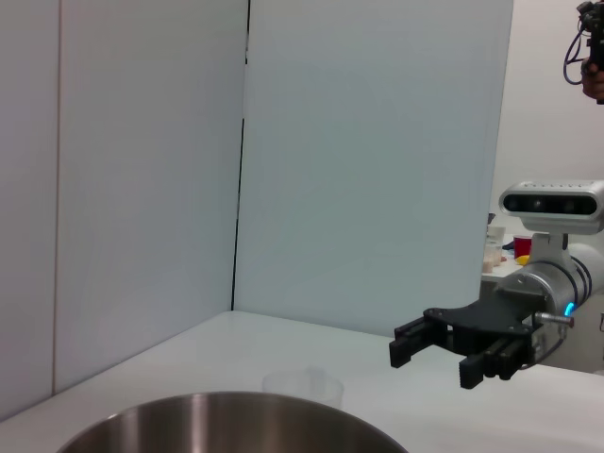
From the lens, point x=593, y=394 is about 72.3 cm away.
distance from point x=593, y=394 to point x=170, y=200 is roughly 59.7 cm
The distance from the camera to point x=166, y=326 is 81.4 cm.
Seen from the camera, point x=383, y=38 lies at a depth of 86.6 cm.
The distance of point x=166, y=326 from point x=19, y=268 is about 28.7 cm.
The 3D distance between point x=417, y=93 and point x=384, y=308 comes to 33.3 cm.
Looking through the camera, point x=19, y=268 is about 55.9 cm away.
